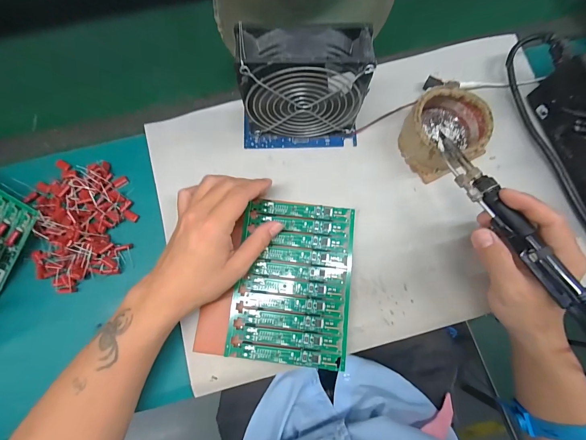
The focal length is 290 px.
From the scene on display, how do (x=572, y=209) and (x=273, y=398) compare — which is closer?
(x=572, y=209)

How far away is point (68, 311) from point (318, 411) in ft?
1.18

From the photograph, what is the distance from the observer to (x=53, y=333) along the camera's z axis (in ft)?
1.00

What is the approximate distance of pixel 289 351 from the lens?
0.29 meters

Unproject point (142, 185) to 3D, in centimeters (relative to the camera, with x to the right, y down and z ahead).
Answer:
(-17.6, -4.0, 33.9)

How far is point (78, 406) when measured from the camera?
0.24m

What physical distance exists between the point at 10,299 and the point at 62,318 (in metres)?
0.06

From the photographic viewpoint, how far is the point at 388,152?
35.1 cm

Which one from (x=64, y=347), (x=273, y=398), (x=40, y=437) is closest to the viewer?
(x=40, y=437)

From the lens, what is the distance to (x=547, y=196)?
0.35m

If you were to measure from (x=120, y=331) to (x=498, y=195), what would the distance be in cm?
35.6

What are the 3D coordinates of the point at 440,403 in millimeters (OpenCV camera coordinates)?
(222, 276, 436)

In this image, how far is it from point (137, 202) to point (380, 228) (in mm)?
282

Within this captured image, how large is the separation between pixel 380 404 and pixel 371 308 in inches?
8.04

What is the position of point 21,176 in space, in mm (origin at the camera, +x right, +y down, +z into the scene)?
(-312, -50, 333)

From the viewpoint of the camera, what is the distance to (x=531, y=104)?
0.35m

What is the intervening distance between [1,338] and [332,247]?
36.3 cm

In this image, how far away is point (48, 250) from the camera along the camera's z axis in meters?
0.31

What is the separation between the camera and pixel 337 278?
0.31m

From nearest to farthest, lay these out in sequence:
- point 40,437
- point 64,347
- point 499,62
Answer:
point 40,437, point 64,347, point 499,62

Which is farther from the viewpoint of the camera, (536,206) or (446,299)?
(446,299)

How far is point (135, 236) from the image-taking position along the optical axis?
32.9cm

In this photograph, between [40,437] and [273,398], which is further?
[273,398]
